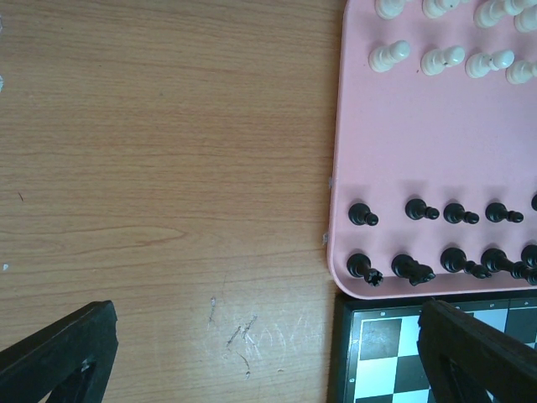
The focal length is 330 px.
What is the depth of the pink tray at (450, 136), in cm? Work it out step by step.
Actual span ≈ 19.4 cm
Edge pixels: (432, 19), (432, 294)
Span in pixels = 294 − 19 = 275 px
Depth = focal length × actual span / span in pixels = 330 × 19.4 / 275 = 23.3 cm
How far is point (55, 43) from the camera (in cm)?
18.2
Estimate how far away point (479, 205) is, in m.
0.252
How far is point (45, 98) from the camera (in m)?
0.186
